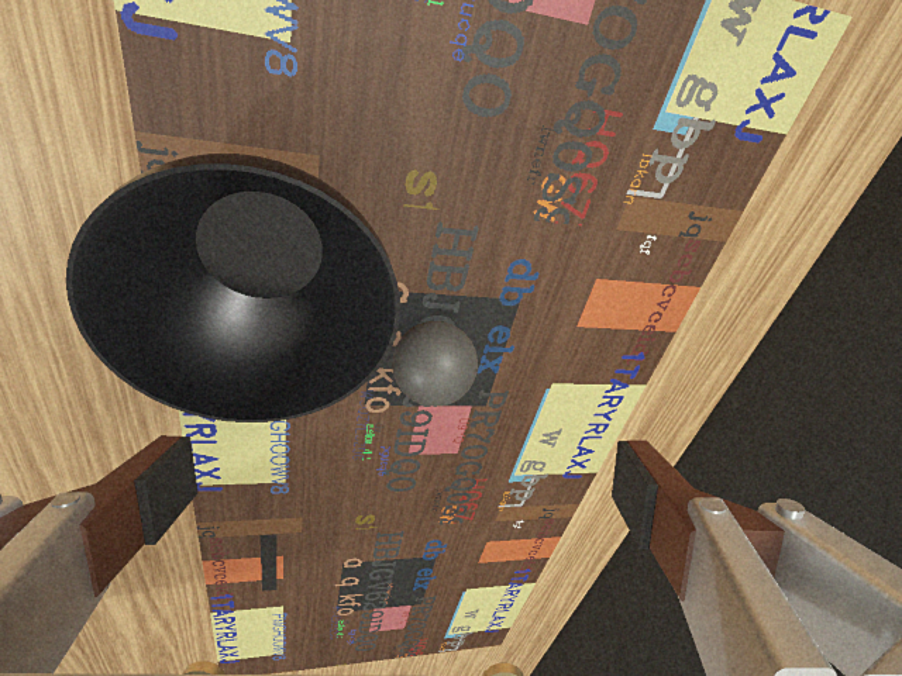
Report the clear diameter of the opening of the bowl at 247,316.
about 9.8 cm
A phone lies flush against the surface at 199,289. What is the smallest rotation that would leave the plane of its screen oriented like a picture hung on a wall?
about 46°
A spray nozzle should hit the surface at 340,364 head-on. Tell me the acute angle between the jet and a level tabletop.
about 18°
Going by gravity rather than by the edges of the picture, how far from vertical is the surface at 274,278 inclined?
about 90°
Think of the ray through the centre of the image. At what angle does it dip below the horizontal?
about 50°
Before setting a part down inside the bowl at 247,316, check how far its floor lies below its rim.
about 4.7 cm
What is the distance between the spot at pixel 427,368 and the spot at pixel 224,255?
about 9.4 cm
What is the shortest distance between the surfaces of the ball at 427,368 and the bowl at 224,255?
about 2.4 cm
